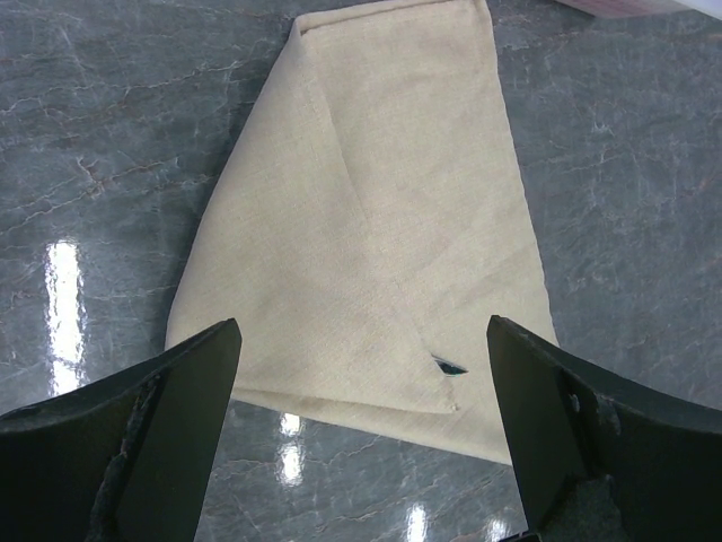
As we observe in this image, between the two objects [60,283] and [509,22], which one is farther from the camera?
[509,22]

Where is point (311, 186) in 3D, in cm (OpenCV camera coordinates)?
(-3.6, -5.6, 29.0)

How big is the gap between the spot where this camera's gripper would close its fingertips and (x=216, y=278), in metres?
0.146

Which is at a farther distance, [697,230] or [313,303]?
[697,230]

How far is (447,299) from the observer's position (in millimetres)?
362

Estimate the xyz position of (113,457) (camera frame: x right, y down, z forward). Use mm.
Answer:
(-44, 32, 76)

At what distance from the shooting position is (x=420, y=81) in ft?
1.084

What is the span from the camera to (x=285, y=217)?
0.949 ft

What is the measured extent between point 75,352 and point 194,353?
180 mm

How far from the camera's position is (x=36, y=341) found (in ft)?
0.772

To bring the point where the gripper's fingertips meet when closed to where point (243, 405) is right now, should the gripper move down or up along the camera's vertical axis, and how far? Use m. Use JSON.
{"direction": "down", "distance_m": 0.070}

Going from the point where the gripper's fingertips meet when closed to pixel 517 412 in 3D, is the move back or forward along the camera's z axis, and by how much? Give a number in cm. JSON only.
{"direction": "back", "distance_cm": 2.8}

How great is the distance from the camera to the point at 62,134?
0.232 m

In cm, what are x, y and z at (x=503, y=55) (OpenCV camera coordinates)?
(11.4, -18.1, 36.6)

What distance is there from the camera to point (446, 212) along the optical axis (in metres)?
0.352

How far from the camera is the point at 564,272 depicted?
426mm

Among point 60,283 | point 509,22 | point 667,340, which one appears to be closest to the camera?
point 60,283

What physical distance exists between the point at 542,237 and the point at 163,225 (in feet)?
1.044

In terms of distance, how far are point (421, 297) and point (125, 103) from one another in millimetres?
235

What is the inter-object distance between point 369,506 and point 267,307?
18.4cm

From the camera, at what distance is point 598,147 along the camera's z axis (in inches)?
17.01

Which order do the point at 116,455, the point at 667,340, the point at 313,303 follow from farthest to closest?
the point at 667,340
the point at 313,303
the point at 116,455

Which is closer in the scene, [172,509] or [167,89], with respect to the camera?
[172,509]

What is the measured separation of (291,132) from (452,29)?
0.165 m

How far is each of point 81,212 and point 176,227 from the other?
0.049 meters

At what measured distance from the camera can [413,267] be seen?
1.125 feet

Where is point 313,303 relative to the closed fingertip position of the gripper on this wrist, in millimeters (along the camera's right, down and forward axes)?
(-36, 2, 155)
